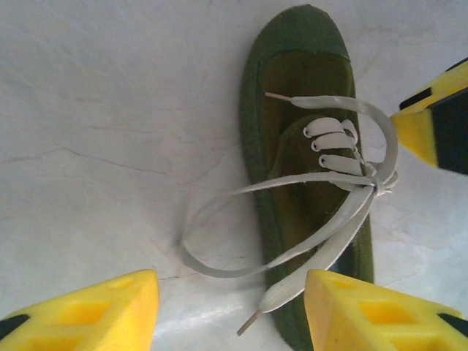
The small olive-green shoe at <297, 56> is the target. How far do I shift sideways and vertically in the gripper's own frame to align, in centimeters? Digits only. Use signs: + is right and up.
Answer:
(4.6, 6.0)
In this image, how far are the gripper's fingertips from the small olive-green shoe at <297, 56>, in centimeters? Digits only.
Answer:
16.1
